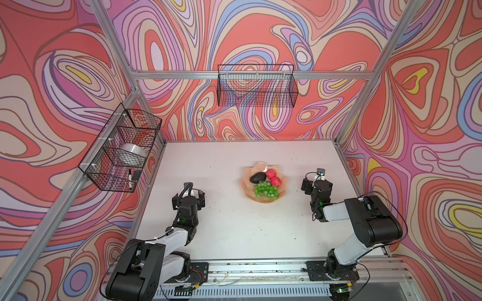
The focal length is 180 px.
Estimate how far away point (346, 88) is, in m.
1.013
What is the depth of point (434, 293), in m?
0.655
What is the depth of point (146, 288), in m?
0.403
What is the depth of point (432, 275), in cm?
65.6
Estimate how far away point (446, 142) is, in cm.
60.6
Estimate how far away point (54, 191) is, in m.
0.556
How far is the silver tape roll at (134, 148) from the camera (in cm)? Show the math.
Actual size: about 10.6 cm
Edge pixels: (122, 144), (147, 153)
Apparent size = sqrt((147 - 122)^2 + (153 - 144)^2) = 27 px
Distance = focal length * actual size / apparent size = 180 * 10.6 / 27 = 70.7 cm
